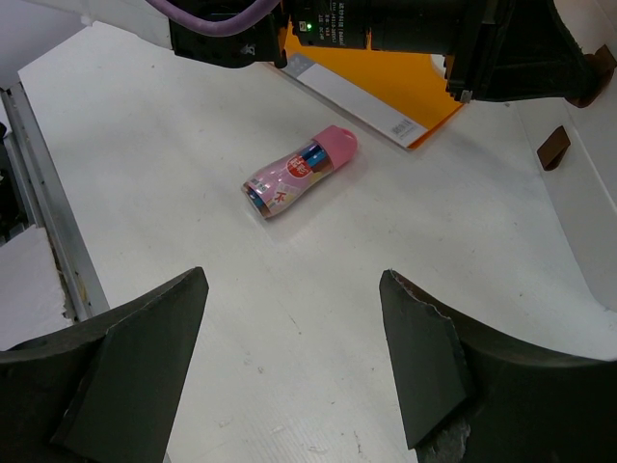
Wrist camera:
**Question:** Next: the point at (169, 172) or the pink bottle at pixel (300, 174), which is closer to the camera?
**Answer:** When the point at (169, 172) and the pink bottle at pixel (300, 174) are compared by distance to the camera, the closer is the pink bottle at pixel (300, 174).

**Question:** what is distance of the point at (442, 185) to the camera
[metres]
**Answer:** The point at (442, 185) appears at a camera distance of 0.381 metres.

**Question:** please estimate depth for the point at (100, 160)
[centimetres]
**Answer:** Relative to the camera, the point at (100, 160) sits at a depth of 53.3 centimetres.

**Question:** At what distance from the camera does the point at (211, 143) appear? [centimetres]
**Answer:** The point at (211, 143) has a depth from the camera of 49.2 centimetres.

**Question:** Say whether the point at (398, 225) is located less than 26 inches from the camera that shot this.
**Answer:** Yes

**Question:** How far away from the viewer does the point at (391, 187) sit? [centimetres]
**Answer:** The estimated depth of the point at (391, 187) from the camera is 39.5 centimetres.

